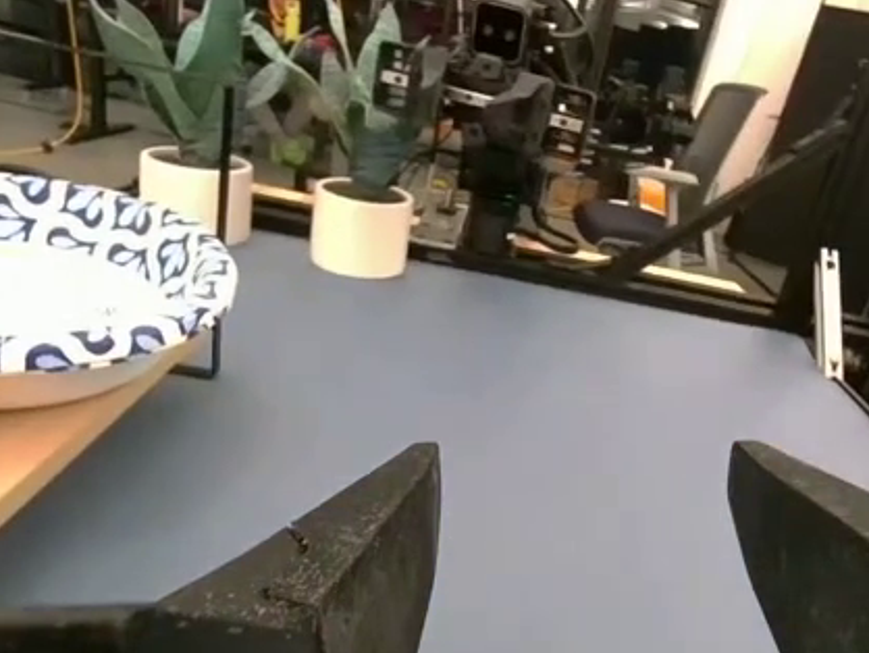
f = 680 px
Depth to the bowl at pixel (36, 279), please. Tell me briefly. The bowl sits 34.9 centimetres from the camera.
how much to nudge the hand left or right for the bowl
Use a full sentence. The side-to-side move that centers the gripper on the bowl is 26.8 centimetres to the left.
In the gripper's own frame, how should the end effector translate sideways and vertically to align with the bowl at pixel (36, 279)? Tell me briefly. You'd move 26.8 centimetres to the left and 2.6 centimetres down.
